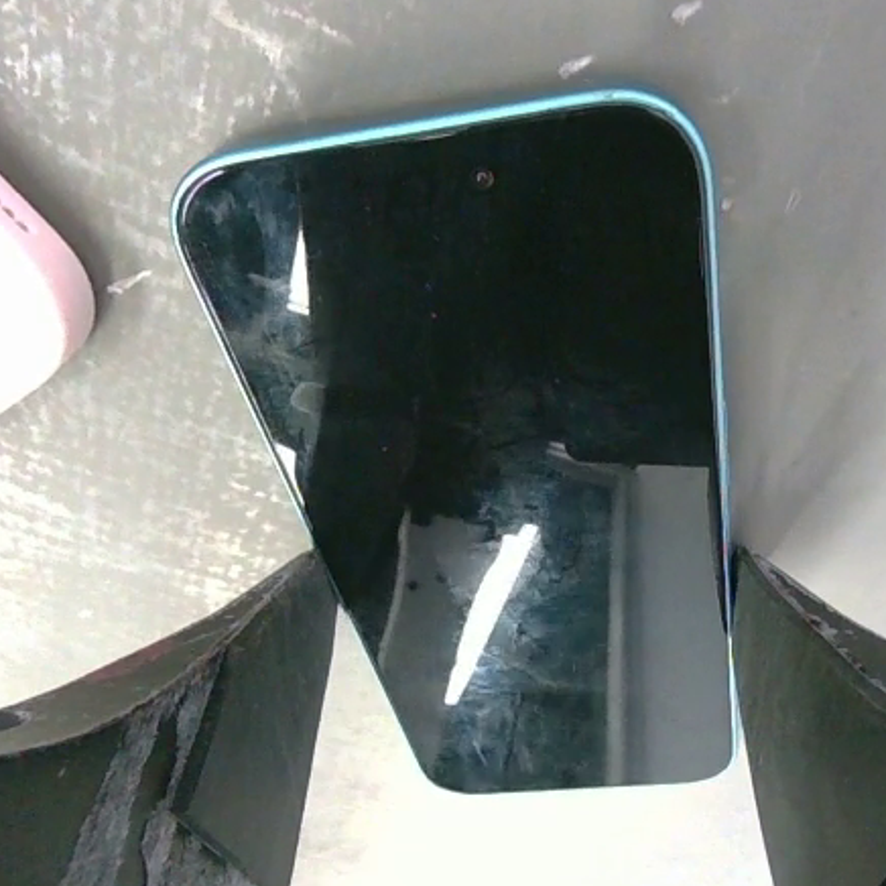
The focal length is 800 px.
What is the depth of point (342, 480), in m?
0.13
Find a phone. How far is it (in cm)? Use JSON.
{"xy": [460, 305], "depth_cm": 11.0}
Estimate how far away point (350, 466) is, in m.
0.13
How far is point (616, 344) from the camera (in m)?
0.11
